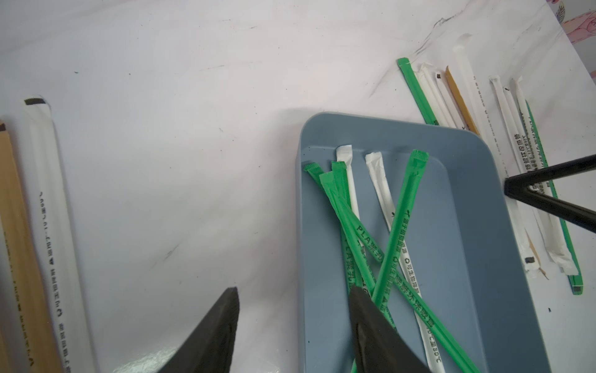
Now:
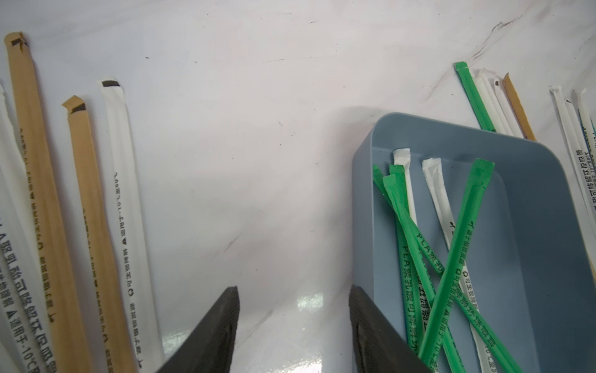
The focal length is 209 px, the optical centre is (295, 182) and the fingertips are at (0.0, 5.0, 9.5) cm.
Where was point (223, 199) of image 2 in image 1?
[161, 210]
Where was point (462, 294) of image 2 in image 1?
[403, 280]
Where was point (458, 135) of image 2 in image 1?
[394, 129]
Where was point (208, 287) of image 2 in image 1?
[147, 300]
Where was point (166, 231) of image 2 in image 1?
[99, 247]
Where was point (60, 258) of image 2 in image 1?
out of view
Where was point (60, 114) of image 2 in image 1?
out of view
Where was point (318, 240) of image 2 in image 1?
[262, 240]
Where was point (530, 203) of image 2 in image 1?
[468, 187]
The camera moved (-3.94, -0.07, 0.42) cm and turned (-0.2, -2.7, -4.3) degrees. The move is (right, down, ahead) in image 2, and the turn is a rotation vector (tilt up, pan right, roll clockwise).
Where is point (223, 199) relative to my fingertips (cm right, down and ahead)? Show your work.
In image 1: (161, 210)
Lens distortion: small
Corrected for the turn = (161, 210) rotated by (0.2, 2.7, 4.3) degrees = (173, 199)
Parallax in x = 173 - 223 = -50 px
Pixels from centre = 173 - 295 = -122 px
Depth = (focal length * move right - pixels from centre * move ahead) / parallax = (209 * (-3.94) - (-122) * 0.42) / (-50) = (-823.46 - (-51.24)) / (-50) = -772.22 / (-50) = 15.4 cm
Right of the camera = (x - centre x) * depth / focal length = (223 - 295) * 15.4 / 209 = -5.3 cm
Down from the camera = (y - centre y) * depth / focal length = (199 - 182) * 15.4 / 209 = 1.3 cm
Offset = (right, down, depth) - fingertips = (-5.3, 1.3, 15.4) - (0.0, 5.0, 9.5) = (-5.3, -3.7, 5.9) cm
If I closed now, would that point be between the fingertips? no
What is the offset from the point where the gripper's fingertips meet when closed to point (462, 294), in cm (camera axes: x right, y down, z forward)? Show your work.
In image 1: (403, 280)
Lens distortion: small
Corrected for the turn = (403, 280) rotated by (0.2, 2.7, 4.3) degrees = (408, 290)
Parallax in x = 408 - 462 = -54 px
Pixels from centre = 408 - 295 = 113 px
Depth = (focal length * move right - pixels from centre * move ahead) / parallax = (209 * (-3.94) - 113 * 0.42) / (-54) = (-823.46 - 47.46) / (-54) = -870.92 / (-54) = 16.1 cm
Right of the camera ~ 12.9 cm
Down from the camera ~ 8.1 cm
Offset = (right, down, depth) - fingertips = (12.9, 8.1, 16.1) - (0.0, 5.0, 9.5) = (12.9, 3.1, 6.6) cm
If I closed now, would that point be between the fingertips? no
